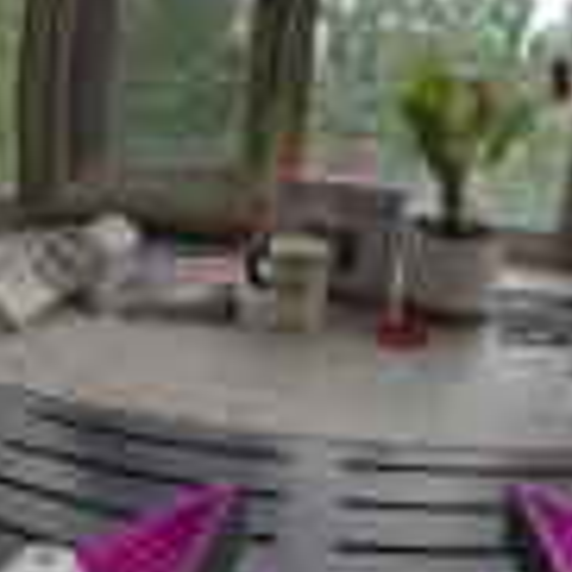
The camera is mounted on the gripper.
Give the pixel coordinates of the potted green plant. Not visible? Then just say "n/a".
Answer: (455, 160)
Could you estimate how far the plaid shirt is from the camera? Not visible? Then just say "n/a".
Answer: n/a
